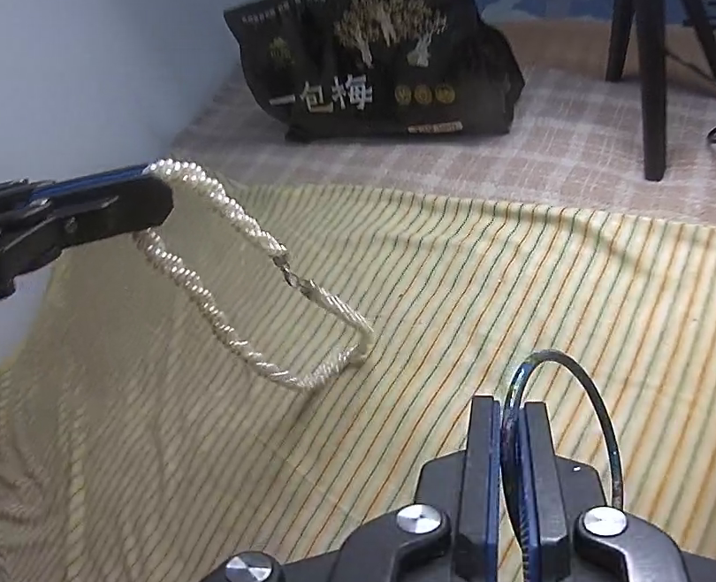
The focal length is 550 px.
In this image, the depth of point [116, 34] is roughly 21.4 in.
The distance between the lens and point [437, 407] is 11.3 in.
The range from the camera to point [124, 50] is 22.0 in.
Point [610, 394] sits 9.8 in from the camera.
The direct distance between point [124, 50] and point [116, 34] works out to 0.9 in.
